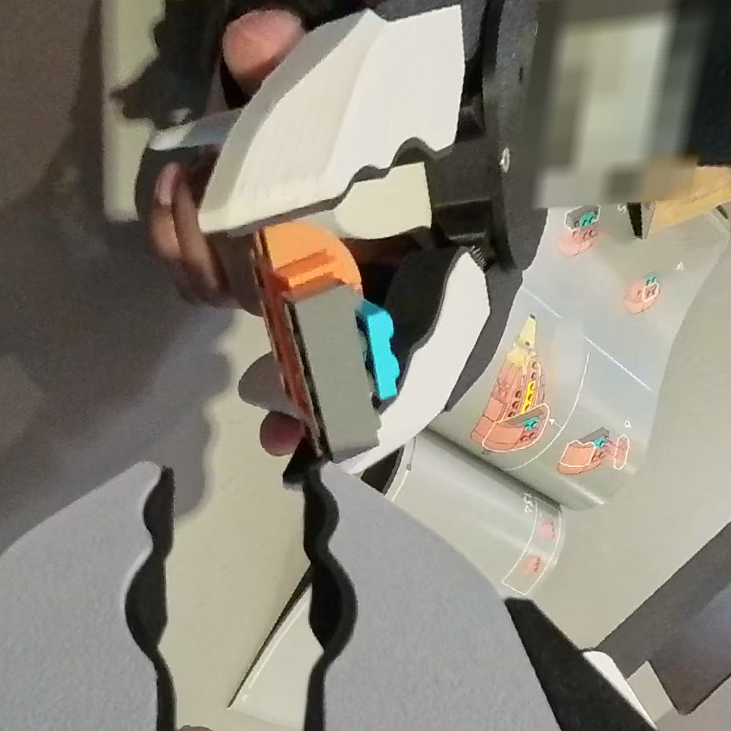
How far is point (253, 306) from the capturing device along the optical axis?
0.720ft

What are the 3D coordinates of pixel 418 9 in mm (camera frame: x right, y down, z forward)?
(8, -68, 164)

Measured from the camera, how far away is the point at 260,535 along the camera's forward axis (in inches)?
13.16

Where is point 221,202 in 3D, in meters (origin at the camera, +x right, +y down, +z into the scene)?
(-0.025, -0.025, 0.121)

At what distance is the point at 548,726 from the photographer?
2.94 inches

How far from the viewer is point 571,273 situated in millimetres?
385

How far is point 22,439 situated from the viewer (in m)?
0.273

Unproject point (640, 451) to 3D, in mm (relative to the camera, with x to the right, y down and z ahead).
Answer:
(141, 52, 398)

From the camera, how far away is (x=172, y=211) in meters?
0.222

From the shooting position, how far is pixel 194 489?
0.314m

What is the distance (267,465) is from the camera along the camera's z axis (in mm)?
331

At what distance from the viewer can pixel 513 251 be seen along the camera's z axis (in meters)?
0.219
